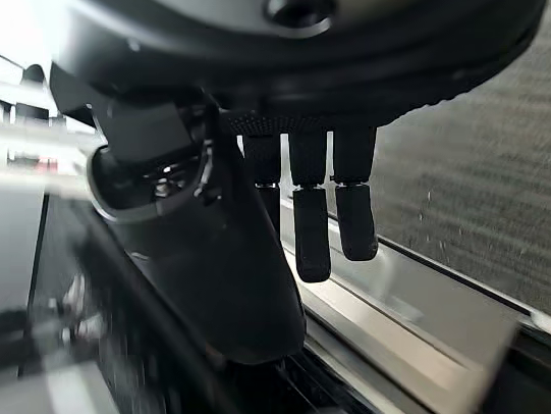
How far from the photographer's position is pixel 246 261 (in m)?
0.071

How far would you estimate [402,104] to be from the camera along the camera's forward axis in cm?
6.2

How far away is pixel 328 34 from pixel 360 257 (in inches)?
4.50

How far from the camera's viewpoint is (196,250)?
0.213 feet

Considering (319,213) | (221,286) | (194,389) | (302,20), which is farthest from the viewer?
(319,213)

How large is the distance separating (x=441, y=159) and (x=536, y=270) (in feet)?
0.826

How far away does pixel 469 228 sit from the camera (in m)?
0.589

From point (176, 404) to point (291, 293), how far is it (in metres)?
0.054

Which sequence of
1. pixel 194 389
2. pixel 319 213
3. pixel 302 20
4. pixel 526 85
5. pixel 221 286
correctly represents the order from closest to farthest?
pixel 302 20, pixel 221 286, pixel 194 389, pixel 319 213, pixel 526 85

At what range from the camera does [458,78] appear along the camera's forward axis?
2.14 inches

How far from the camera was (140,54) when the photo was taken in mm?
48

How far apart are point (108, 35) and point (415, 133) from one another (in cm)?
70.5

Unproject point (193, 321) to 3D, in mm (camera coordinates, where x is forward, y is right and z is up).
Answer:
(72, -20, -28)

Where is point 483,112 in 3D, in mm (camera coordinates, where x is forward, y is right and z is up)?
(577, 381, 172)

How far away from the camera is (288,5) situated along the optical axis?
4.3 centimetres

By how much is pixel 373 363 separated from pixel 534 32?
0.160 meters

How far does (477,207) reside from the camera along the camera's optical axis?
580 millimetres

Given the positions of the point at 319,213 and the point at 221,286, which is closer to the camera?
the point at 221,286

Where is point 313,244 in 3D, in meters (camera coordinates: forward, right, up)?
(0.140, 0.017, -0.017)

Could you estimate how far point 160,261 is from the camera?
0.206 ft

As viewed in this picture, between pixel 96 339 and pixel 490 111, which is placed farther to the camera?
pixel 490 111

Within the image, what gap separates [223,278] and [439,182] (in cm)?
65.6

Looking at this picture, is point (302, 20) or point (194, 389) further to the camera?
point (194, 389)
